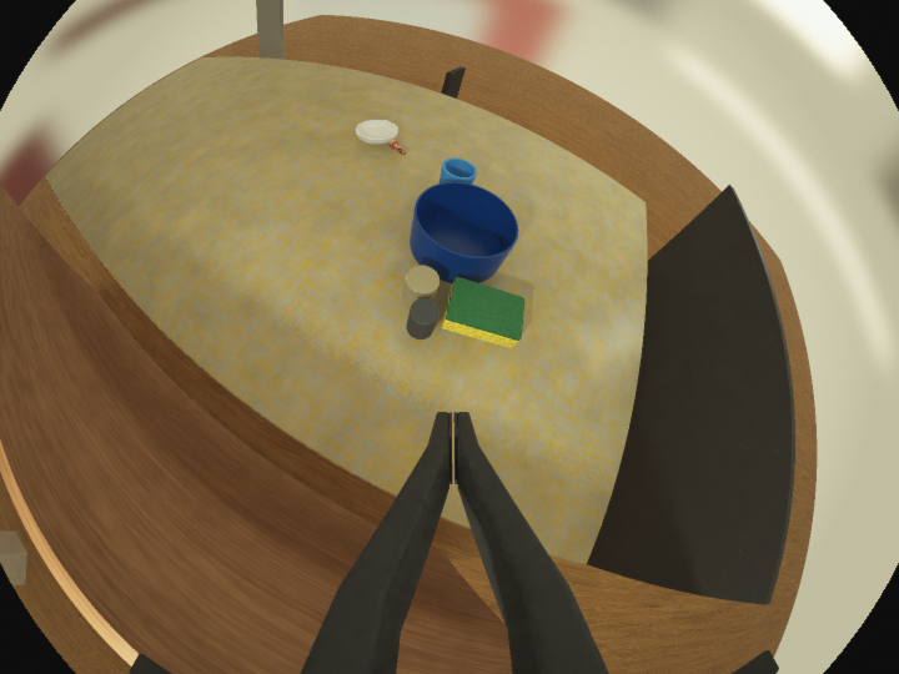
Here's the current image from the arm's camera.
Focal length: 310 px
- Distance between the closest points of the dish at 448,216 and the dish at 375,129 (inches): 8.3 inches
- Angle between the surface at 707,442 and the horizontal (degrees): 90 degrees
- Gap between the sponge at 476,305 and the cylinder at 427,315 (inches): 0.4 inches
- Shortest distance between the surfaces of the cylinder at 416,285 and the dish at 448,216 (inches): 0.8 inches
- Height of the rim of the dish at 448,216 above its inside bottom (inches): 2.4 inches
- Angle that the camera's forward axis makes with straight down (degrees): 26 degrees
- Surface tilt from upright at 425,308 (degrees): 90 degrees
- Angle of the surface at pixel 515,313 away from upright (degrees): 90 degrees
